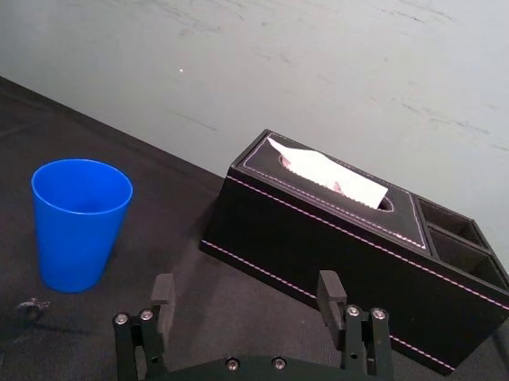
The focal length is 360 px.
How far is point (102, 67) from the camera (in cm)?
77.1
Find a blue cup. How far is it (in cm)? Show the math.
Position in the image: (82, 195)
Edge pixels: (82, 159), (82, 290)
Span in the image = 290 - 159 = 131 px
Physical span ~ 9.5 cm
Depth = focal length * physical span / span in the image = 360 * 9.5 / 131 = 26.1 cm
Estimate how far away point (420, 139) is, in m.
0.61
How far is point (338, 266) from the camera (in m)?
0.29
